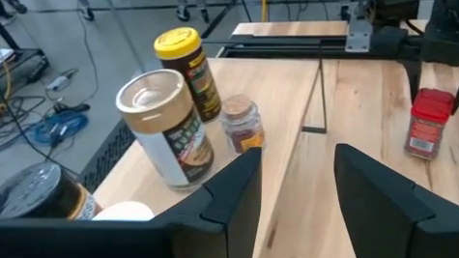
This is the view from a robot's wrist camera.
Along the gripper's own axes, the dark lid at (22, 196) is offset from the fingertips by 6.5 inches to the left, 2.4 inches down and 2.5 inches forward.
The horizontal offset in the image from the tool tip to the tan-lidded jar at (157, 109) is 3.9 inches to the left.
The forward distance from the fingertips along the gripper's axis to the tan-lidded jar at (157, 109) is 5.1 inches.
